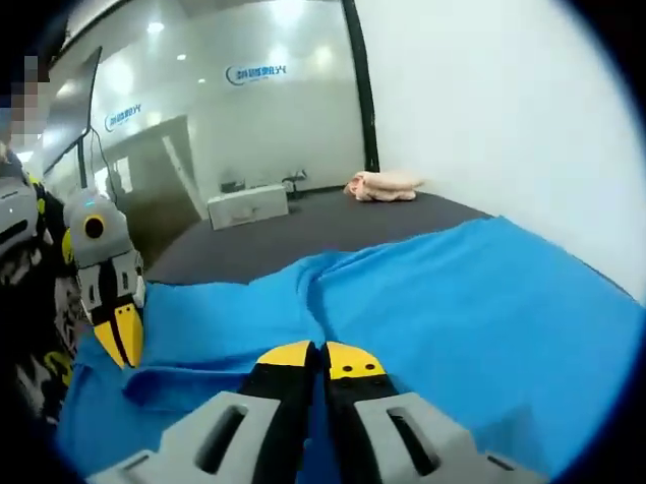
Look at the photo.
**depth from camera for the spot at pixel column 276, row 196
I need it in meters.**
~0.481 m

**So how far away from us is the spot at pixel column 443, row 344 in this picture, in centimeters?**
~11.9 cm

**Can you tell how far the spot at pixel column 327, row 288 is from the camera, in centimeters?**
~20.1 cm

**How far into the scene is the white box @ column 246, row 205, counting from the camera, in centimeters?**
~45.8 cm

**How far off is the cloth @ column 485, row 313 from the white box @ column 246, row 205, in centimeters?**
~46.8 cm

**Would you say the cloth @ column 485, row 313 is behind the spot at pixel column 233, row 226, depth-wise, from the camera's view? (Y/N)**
N

